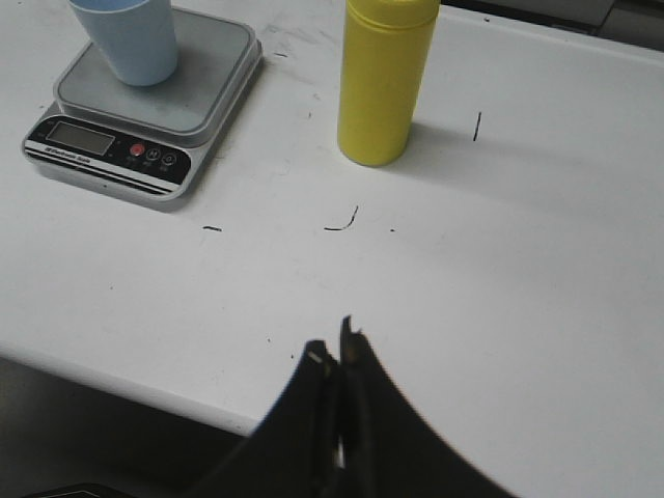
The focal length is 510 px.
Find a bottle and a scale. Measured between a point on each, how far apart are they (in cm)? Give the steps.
Bottle: pixel (388, 33), depth ≈ 33.1 cm
Scale: pixel (137, 144), depth ≈ 43.1 cm
Gap in the image plane ≈ 20.6 cm
Depth gap = 43.1 - 33.1 = 10.0 cm
Distance = sqrt(gap in the image plane^2 + depth gap^2) = sqrt(20.6^2 + 10.0^2) = 22.9 cm
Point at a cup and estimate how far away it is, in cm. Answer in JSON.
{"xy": [132, 31], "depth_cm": 38.1}
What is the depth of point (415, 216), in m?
0.43
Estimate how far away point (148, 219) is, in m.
0.42
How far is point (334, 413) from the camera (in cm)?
8.8
